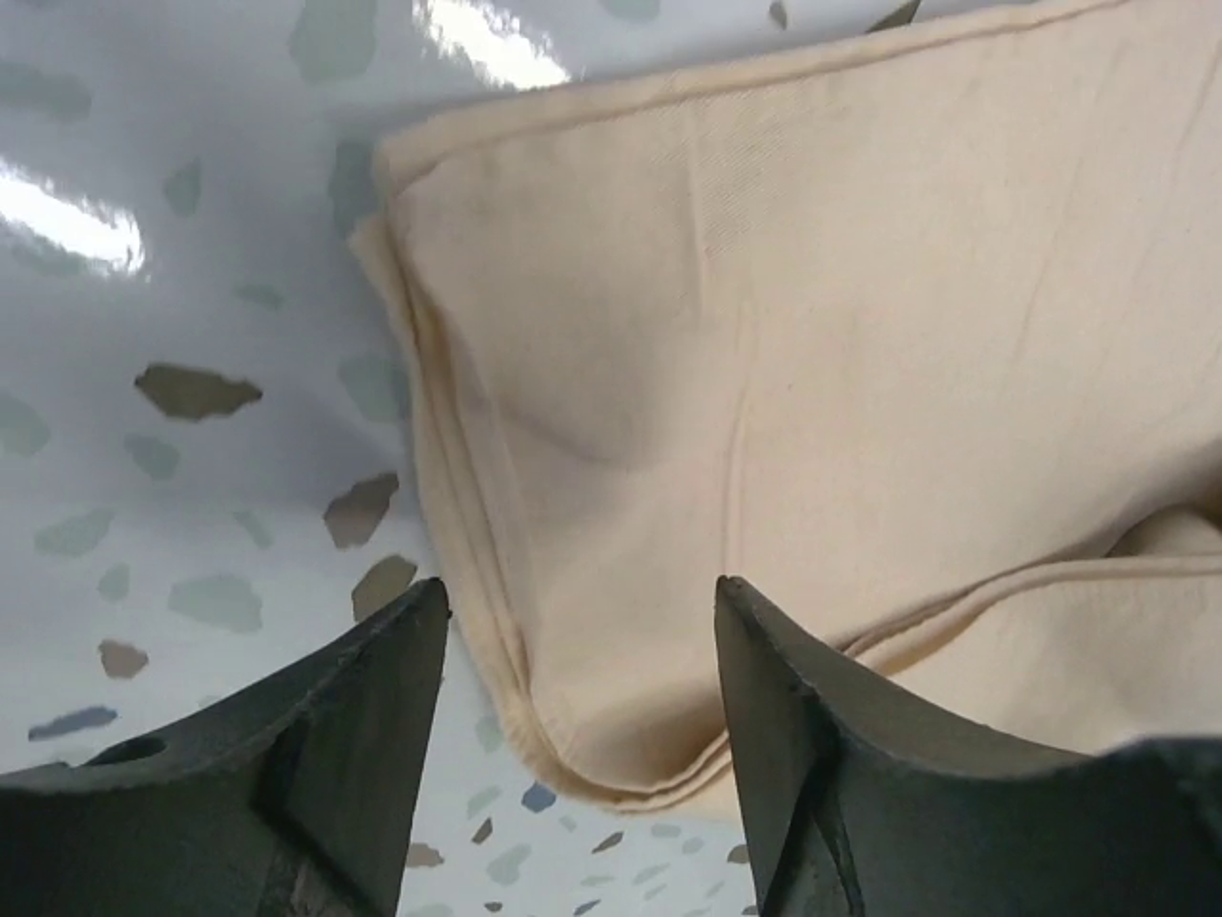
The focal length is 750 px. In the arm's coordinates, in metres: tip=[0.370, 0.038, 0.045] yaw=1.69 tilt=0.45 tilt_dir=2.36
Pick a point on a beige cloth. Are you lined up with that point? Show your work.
Beige cloth: pixel (846, 323)
Going straight down, the gripper lands at: (544, 512)
Error right in the picture: about 0.076 m
Error up in the picture: about 0.035 m
Picture right, in the arm's axes = (cos(yaw), sin(yaw)) = (cos(1.69), sin(1.69)) = (-0.119, 0.993)
Picture up, in the arm's axes = (-sin(yaw), cos(yaw)) = (-0.993, -0.119)
Move = error right * picture right + error up * picture up = 0.076 * (-0.119, 0.993) + 0.035 * (-0.993, -0.119) = (-0.044, 0.071) m
Goal = tip + move = (0.370, 0.038) + (-0.044, 0.071) = (0.326, 0.109) m
Length of the move = sqrt((-0.044)^2 + 0.071^2) = 0.084 m
Lined up (within 0.02 m)? 0.084 >= 0.02, so no
